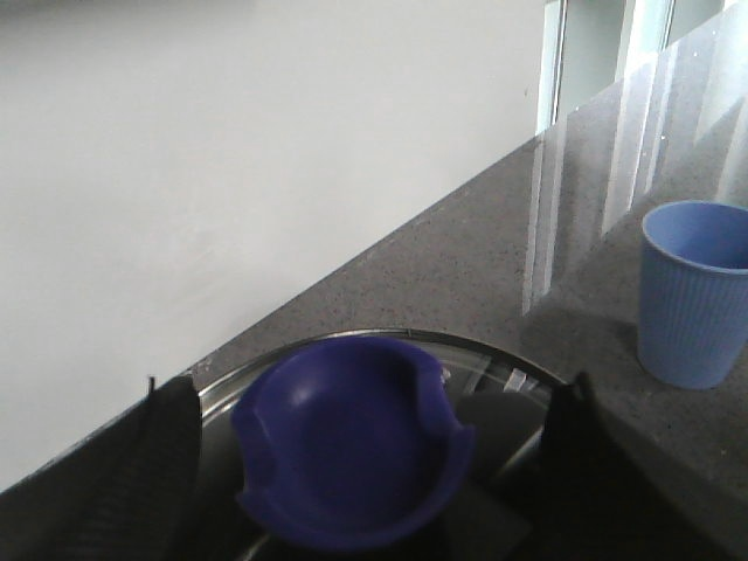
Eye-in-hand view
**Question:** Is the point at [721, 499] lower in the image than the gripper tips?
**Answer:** yes

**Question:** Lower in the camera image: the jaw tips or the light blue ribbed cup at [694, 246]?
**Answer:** the jaw tips

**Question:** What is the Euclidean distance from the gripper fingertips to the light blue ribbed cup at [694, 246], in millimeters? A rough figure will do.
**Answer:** ~339 mm

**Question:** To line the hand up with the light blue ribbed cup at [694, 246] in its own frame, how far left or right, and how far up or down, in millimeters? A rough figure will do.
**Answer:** 213 mm to the right, 54 mm down

